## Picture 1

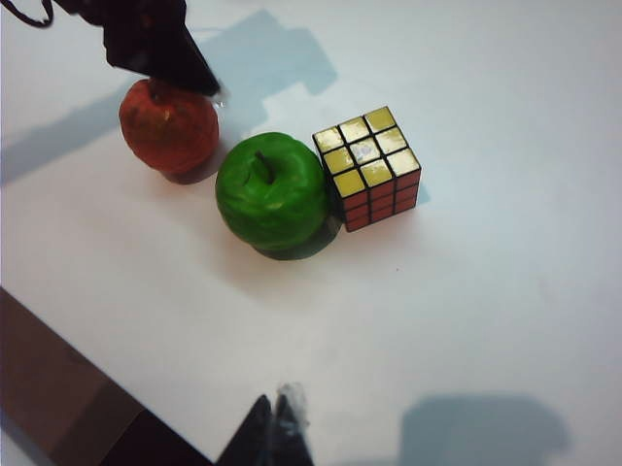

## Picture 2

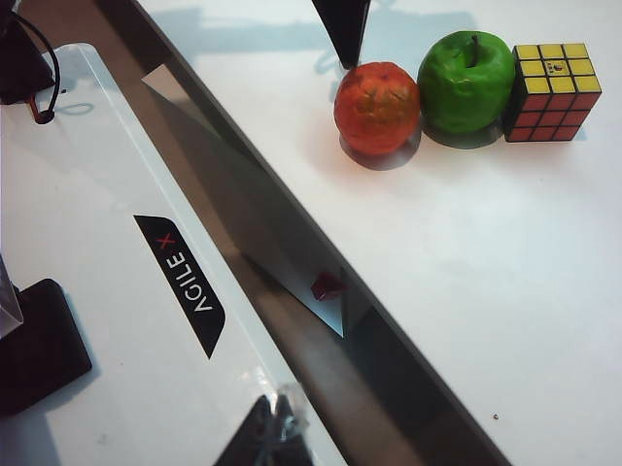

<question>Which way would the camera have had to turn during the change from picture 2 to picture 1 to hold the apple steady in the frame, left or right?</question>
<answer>left</answer>
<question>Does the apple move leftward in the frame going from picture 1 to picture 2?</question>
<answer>no</answer>
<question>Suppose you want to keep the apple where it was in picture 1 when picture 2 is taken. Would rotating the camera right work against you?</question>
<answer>no</answer>
